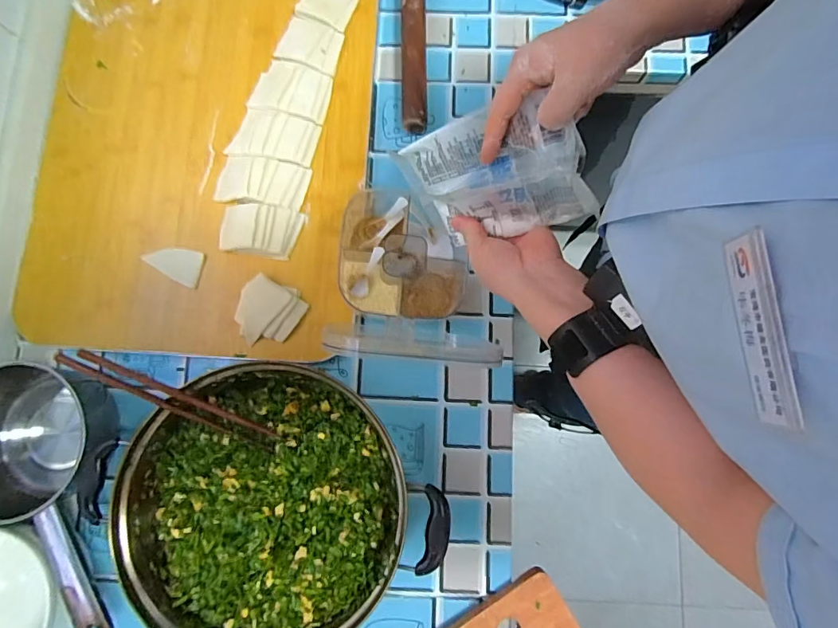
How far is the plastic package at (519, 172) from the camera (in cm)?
38.2
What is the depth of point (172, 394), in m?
0.43
